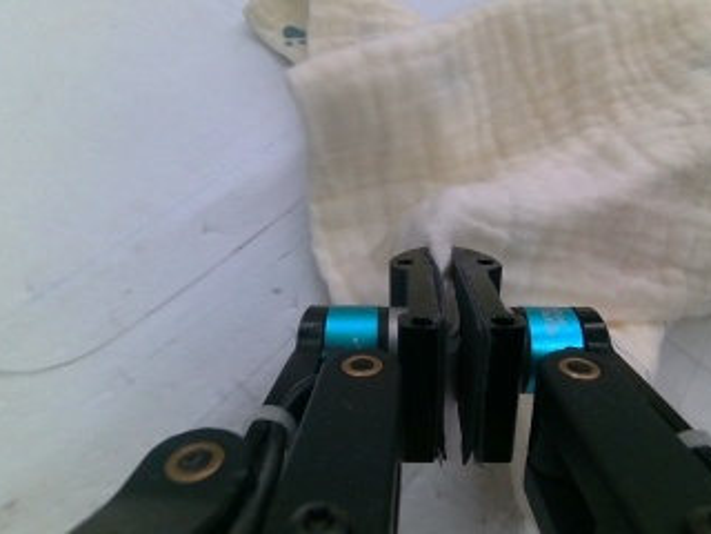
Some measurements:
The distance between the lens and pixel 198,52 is 19 centimeters.
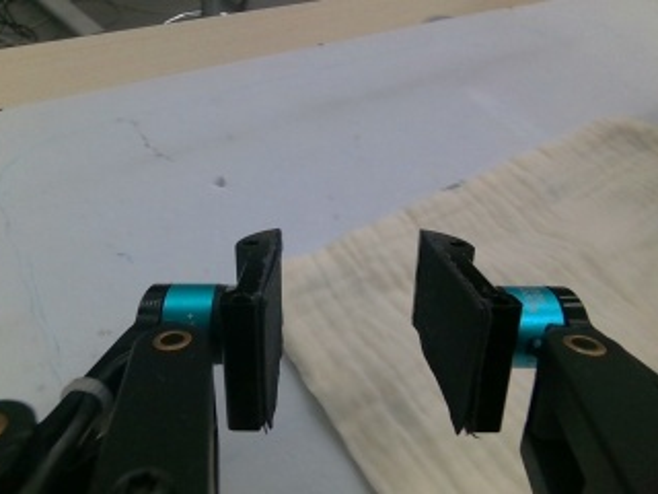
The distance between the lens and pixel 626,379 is 6 centimeters.
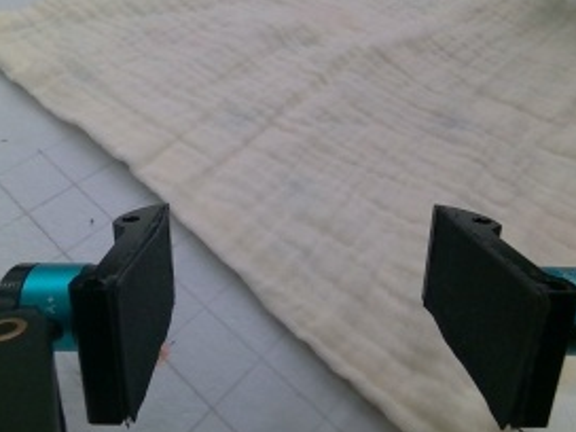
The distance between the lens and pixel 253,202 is 17 centimeters.
